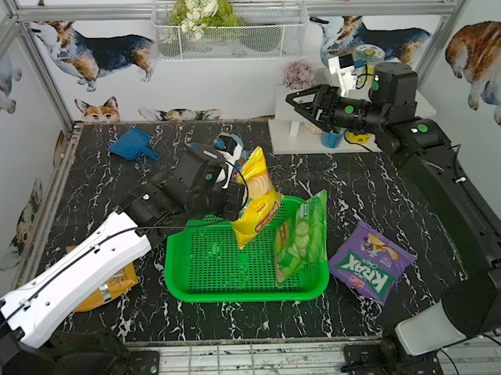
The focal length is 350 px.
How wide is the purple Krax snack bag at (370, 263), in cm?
15.4
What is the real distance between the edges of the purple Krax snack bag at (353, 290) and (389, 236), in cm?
19.1
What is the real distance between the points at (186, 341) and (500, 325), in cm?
59.8
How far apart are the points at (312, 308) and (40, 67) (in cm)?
101.8
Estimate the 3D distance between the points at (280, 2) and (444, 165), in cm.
63.5
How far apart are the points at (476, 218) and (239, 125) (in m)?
0.84
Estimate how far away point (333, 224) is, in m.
0.98
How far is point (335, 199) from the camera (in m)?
1.04
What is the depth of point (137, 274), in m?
0.89
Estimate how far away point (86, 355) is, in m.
0.56
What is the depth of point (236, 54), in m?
1.10
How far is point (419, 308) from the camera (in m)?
0.84
